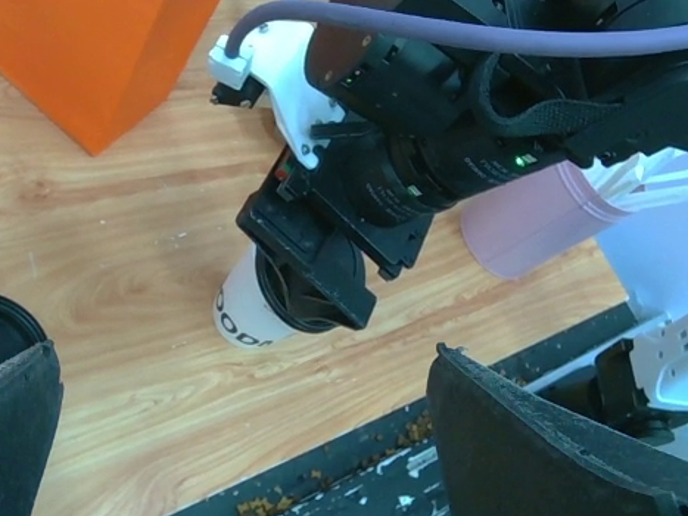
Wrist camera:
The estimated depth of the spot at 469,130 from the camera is 0.281 m.
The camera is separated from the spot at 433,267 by 0.707 m.
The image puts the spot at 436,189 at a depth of 0.321 m.
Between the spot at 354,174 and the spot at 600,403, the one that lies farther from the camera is the spot at 600,403.
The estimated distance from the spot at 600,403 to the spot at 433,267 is 0.206 m.
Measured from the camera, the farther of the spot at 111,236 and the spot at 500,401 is the spot at 111,236.
